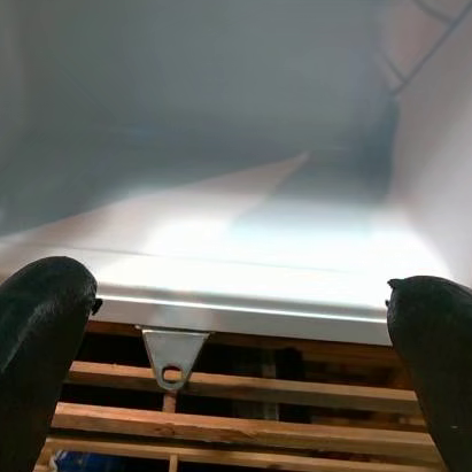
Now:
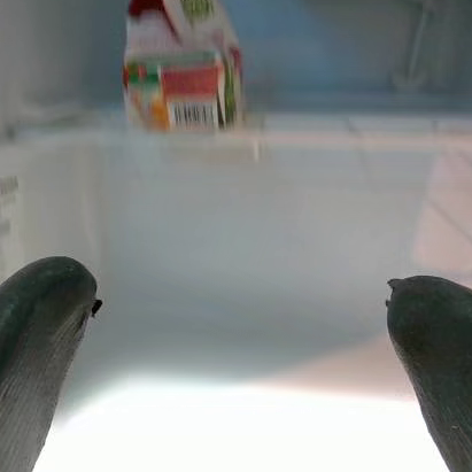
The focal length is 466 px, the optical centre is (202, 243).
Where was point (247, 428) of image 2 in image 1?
[174, 225]
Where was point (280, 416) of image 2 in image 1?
[204, 216]
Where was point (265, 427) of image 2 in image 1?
[190, 224]
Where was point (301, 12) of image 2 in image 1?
out of view
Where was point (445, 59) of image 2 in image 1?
out of view
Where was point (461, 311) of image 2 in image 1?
on the gripper
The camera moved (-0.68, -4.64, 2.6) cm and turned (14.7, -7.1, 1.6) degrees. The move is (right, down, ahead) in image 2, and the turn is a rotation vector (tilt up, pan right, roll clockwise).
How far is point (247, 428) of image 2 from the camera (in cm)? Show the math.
Match in image 1: (174, 225)
Lens distortion: small
With the camera's turn undone = (174, 225) rotated by (-14.7, 7.1, -1.6) degrees = (233, 346)
Parallax in y = 346 - 428 = -82 px
Pixels from centre = 346 - 243 = 103 px
Depth = (focal length · move down - pixels from centre · move ahead) / parallax = (466 · (-4.64) - 103 · 2.6) / (-82) = (-2162.24 - 267.8) / (-82) = -2430.04 / (-82) = 29.6 cm
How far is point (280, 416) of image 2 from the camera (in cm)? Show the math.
Match in image 1: (204, 216)
Lens distortion: small
With the camera's turn undone = (204, 216) rotated by (-14.7, 7.1, -1.6) degrees = (264, 336)
Parallax in y = 336 - 416 = -80 px
Pixels from centre = 336 - 243 = 93 px
Depth = (focal length · move down - pixels from centre · move ahead) / parallax = (466 · (-4.64) - 93 · 2.6) / (-80) = (-2162.24 - 241.8) / (-80) = -2404.04 / (-80) = 30.1 cm
